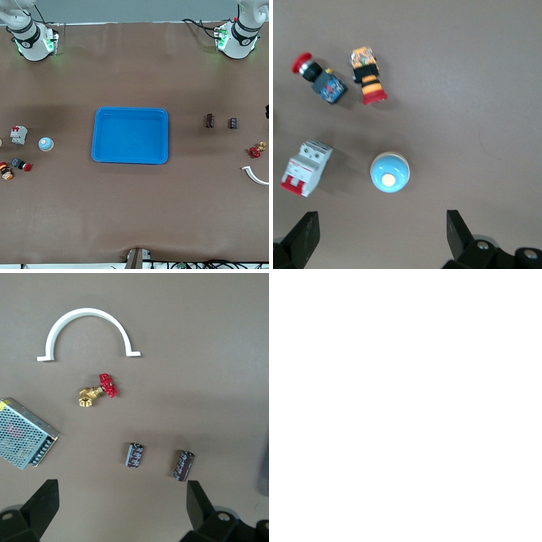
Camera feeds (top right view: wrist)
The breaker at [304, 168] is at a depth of 11.5 inches.
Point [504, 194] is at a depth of 14.5 inches.
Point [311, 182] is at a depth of 12.2 inches.
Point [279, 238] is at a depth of 15.0 inches.
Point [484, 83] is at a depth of 13.2 inches.
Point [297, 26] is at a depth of 12.4 inches.
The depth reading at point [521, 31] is 12.6 inches.
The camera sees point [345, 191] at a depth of 14.4 inches.
